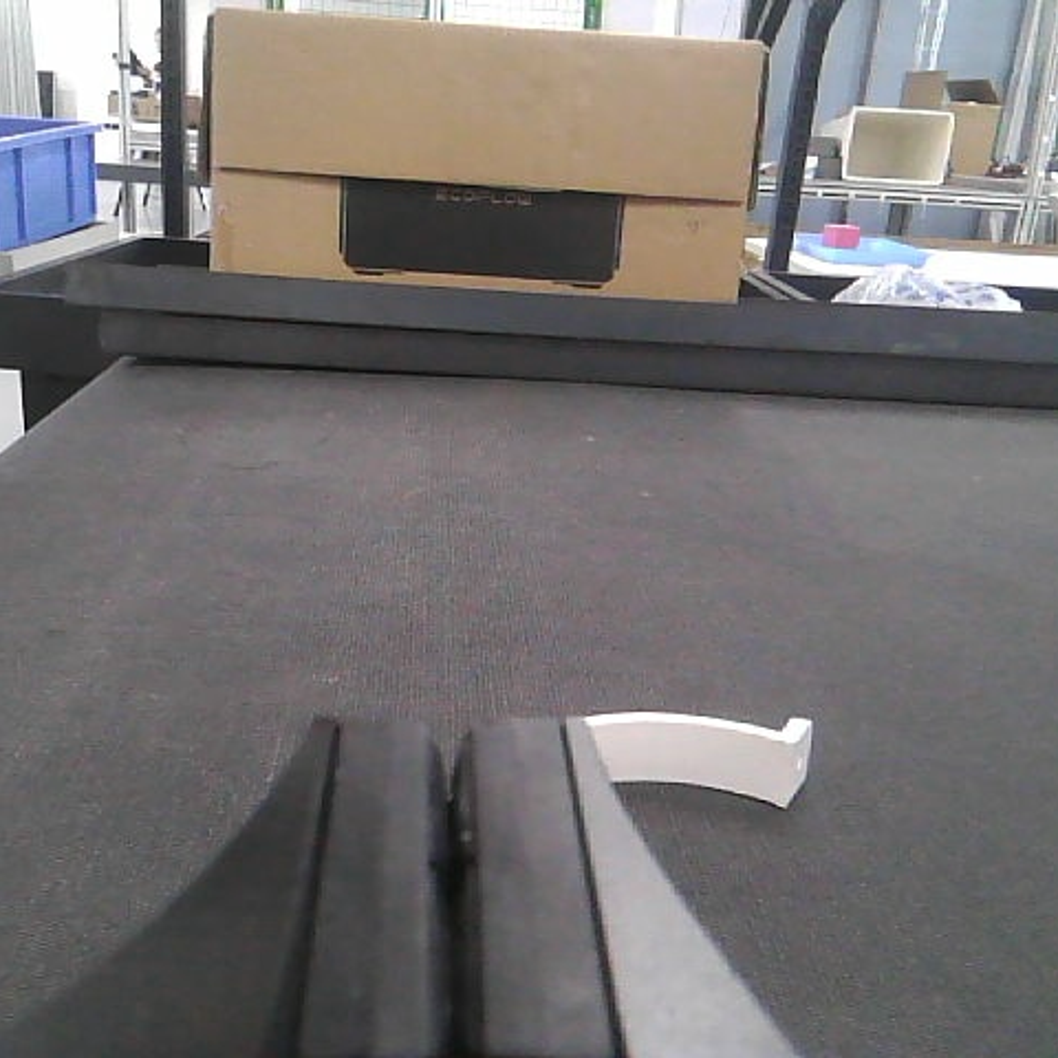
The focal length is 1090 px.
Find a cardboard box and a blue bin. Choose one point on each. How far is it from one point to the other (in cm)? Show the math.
Cardboard box: pixel (393, 153), depth ≈ 88.8 cm
Blue bin: pixel (9, 175), depth ≈ 142.6 cm
Gap in the image plane ≈ 53.2 cm
Depth gap = 142.6 - 88.8 = 53.8 cm
Distance = √(gap in the image plane² + depth gap²) = √(53.2² + 53.8²) = 75.7 cm
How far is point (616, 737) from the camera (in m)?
0.39
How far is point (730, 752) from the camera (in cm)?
38.8
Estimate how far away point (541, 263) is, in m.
0.92
